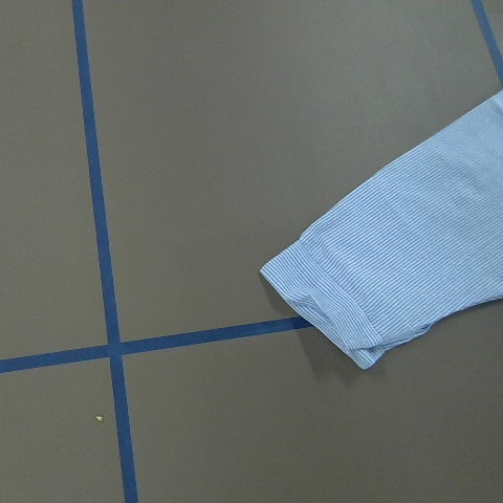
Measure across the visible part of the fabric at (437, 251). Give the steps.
Actual size ≈ 13.8 cm
Edges: (384, 168), (472, 305)
Size in the image = sqrt((472 - 384)^2 + (305 - 168)^2) = 163 px
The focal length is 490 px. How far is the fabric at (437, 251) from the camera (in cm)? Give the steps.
Distance = focal length * actual size / size in the image = 490 * 13.8 / 163 = 41.5 cm
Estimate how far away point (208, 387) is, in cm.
38.6
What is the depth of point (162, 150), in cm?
43.4
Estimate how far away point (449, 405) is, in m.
0.391
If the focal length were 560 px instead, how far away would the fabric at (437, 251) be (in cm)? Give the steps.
Distance = focal length * actual size / size in the image = 560 * 13.8 / 163 = 47.4 cm
